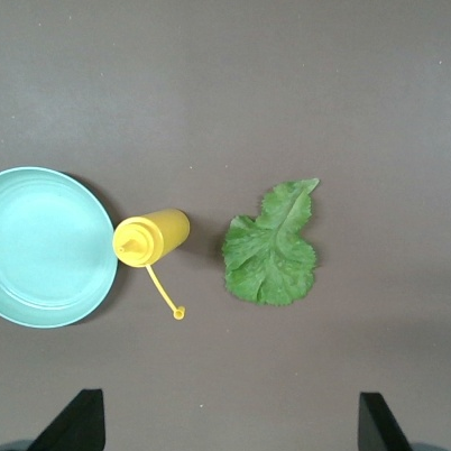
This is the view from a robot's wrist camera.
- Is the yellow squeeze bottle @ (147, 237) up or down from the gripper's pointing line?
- It's up in the gripper's frame.
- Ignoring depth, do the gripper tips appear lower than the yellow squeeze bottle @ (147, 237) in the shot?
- Yes.
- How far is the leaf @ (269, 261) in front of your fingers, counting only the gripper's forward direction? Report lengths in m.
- Roughly 0.374 m.
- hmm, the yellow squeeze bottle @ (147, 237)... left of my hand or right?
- Pretty sure it's left.
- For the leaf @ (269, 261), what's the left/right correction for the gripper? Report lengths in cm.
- 2.1 cm right or so.
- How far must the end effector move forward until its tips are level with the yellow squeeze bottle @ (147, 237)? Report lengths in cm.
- Estimated 23.3 cm.
